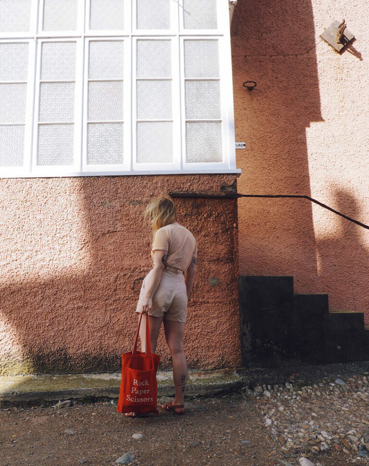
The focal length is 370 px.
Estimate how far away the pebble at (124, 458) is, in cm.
226.2
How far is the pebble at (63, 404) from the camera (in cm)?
318.0
